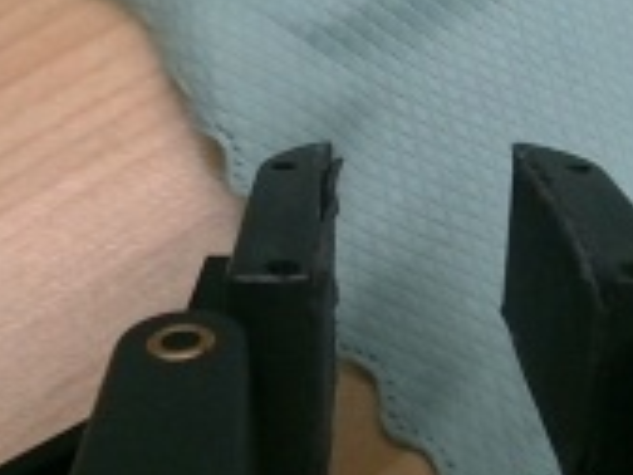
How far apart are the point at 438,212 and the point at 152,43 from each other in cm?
5.7

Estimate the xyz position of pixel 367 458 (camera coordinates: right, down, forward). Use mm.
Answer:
(7, 31, 118)

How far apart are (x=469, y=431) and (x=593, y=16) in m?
0.08

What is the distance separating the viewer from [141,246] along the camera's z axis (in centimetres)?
12.7

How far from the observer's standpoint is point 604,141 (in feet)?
0.44

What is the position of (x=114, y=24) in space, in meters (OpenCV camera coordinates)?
(-0.035, -0.037, 0.140)

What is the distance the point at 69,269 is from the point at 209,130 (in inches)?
1.22

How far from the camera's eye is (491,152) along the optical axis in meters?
0.13

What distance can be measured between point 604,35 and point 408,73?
0.118 feet

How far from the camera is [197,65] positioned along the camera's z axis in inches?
5.41

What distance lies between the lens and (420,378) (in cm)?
12.1

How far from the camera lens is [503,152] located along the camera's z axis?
0.13 meters

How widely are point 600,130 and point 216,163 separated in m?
0.06

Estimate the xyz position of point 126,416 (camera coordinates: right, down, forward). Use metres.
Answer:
(-0.014, 0.013, 0.062)

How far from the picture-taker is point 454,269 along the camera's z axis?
0.414ft

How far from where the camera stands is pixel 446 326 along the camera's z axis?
12.3 cm

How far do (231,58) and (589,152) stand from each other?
62mm

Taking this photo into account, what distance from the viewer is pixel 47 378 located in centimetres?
12.1
